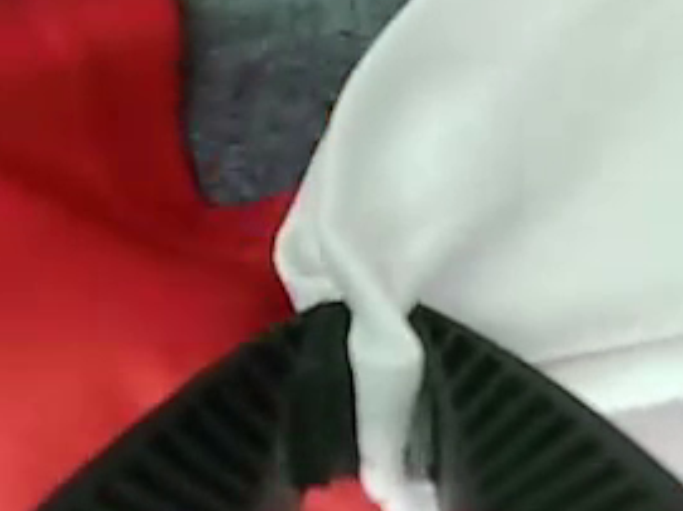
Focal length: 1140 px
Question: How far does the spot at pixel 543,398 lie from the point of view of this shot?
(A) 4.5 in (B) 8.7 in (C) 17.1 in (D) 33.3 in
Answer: (A) 4.5 in

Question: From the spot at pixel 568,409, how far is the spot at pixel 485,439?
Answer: 0.3 in

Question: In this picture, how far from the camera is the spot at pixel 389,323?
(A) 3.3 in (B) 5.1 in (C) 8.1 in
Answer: (B) 5.1 in

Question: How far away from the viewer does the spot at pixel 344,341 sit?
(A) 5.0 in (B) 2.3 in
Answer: (A) 5.0 in

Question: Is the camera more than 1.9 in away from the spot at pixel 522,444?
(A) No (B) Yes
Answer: (B) Yes

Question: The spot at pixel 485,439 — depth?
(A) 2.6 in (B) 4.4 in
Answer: (B) 4.4 in

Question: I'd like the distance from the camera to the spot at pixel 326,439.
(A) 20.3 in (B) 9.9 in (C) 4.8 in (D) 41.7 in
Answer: (C) 4.8 in

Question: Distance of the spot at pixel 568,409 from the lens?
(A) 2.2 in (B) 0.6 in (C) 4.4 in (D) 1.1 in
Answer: (C) 4.4 in

